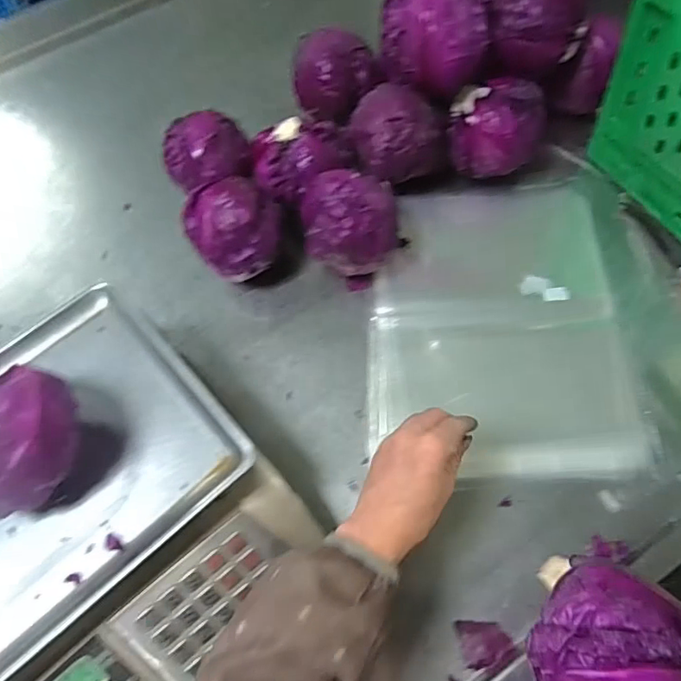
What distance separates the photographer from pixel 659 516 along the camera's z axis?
440 mm

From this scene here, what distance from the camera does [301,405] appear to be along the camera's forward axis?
0.551 metres

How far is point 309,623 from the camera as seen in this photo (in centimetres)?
27.2

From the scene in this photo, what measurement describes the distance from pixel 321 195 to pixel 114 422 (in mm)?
298

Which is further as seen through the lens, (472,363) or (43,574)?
(472,363)

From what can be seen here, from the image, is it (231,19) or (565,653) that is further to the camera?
(231,19)

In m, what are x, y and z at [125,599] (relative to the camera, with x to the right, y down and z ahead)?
(-0.166, 0.203, 0.396)

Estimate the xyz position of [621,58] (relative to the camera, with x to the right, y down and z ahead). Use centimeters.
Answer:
(30.7, -30.5, 55.0)

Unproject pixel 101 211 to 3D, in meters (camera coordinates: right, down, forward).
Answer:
(-0.304, -0.162, 0.690)

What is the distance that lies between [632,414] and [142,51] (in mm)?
859

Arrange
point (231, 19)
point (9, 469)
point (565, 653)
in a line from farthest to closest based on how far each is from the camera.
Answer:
1. point (231, 19)
2. point (9, 469)
3. point (565, 653)

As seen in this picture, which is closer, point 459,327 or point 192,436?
point 192,436

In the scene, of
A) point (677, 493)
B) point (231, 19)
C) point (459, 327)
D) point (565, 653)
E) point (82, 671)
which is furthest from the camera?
point (231, 19)

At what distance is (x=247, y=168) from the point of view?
0.631m

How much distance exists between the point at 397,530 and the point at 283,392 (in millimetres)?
256

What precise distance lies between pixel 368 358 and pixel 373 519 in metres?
0.230

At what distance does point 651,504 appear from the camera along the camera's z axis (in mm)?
445

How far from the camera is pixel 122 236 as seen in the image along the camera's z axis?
2.217 ft

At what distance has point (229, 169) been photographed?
61.5cm

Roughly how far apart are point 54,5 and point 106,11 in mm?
74

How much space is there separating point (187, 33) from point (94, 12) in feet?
0.583

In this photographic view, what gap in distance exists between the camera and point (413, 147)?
0.588 meters

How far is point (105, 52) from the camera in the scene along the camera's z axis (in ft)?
2.760
